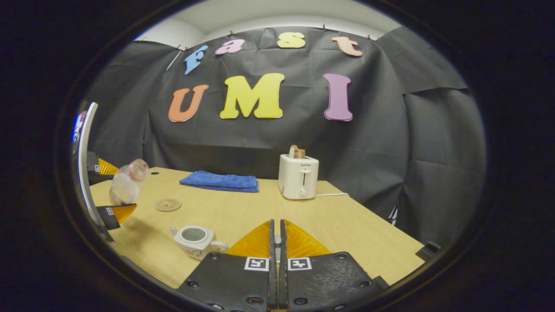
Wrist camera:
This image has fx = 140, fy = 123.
**Question:** I'm wondering how far point (172, 93) is from point (205, 184). Use m. No need to be exact.
**Answer:** 0.85 meters

**Question:** Of the two, point (206, 92) and point (246, 220), which one is farther back?
**Answer:** Point (206, 92)

**Question:** camera to point (172, 93) distance pls
Use m. No need to be exact.
**Answer:** 0.70 meters

**Question:** How much greater is the camera distance to point (168, 141) than to point (205, 184)? Use m. No need to be exact.
**Answer:** 0.18 meters

**Question:** Point (206, 92) from point (168, 141), distance? Use m. No need to be exact.
**Answer:** 0.44 meters

**Question:** Measure how far point (246, 220) and point (245, 66) are from each other. Use m. No need to be exact.
**Answer:** 0.92 meters

